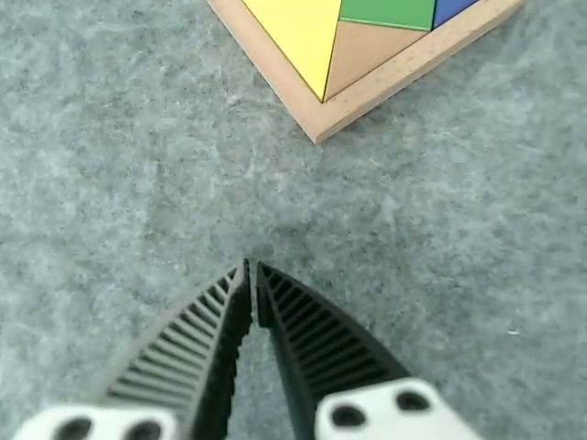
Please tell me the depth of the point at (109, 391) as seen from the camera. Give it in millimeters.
Around 81 mm

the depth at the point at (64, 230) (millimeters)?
Around 162 mm

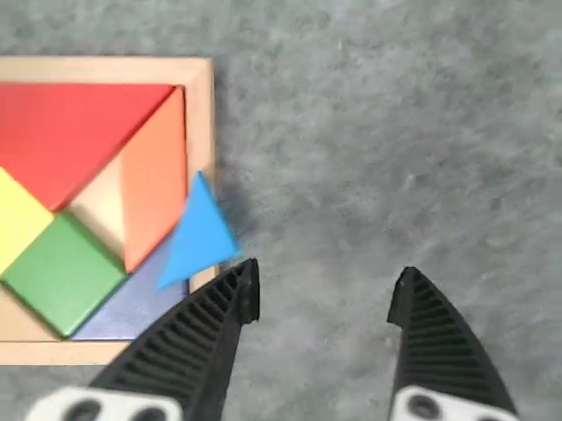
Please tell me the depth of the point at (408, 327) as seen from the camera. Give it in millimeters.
Around 96 mm

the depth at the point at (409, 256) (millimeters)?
Around 166 mm

